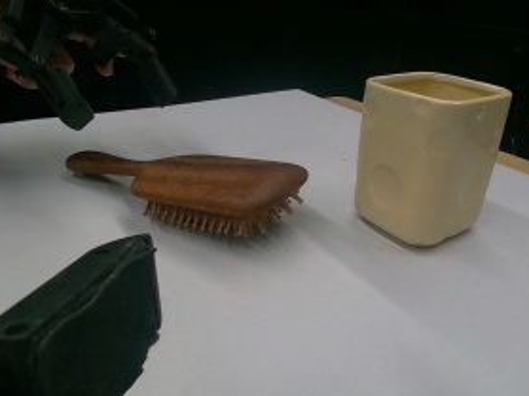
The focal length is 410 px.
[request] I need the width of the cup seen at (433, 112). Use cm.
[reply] Approx. 9.5 cm
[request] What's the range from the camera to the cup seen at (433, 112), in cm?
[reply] Approx. 25.0 cm
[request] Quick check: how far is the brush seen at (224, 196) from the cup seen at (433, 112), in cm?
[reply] Approx. 14.2 cm
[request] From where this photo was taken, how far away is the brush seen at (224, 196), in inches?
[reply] Approx. 10.7 in
